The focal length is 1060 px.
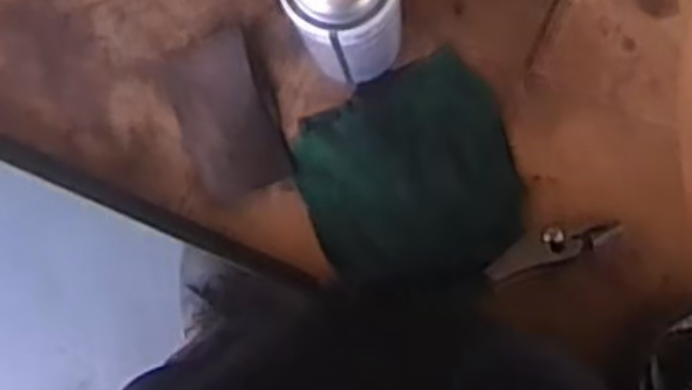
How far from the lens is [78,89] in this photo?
767 millimetres

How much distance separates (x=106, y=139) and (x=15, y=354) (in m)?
0.955

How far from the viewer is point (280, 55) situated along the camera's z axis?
29.81 inches

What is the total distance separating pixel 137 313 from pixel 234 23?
0.928 metres

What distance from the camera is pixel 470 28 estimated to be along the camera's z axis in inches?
29.46

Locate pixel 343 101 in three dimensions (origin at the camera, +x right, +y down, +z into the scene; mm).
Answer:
(-2, -67, 756)

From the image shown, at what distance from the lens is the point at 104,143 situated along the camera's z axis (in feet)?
2.512

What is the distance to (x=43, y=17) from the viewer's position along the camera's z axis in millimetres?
766

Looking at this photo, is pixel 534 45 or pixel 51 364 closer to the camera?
pixel 534 45

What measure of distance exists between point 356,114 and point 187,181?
0.132 metres

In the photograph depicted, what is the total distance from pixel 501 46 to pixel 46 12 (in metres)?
0.331

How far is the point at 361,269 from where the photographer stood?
2.431 feet

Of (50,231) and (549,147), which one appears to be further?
(50,231)

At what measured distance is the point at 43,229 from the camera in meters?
1.652

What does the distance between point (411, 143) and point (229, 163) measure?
129 millimetres

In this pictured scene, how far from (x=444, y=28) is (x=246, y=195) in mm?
183

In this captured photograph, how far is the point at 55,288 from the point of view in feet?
5.356

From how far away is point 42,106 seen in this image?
30.26 inches

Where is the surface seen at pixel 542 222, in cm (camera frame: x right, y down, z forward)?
(13.5, 1.9, 73.9)

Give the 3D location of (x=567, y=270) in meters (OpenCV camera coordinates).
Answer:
(0.151, 0.052, 0.737)

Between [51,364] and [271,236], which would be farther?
[51,364]
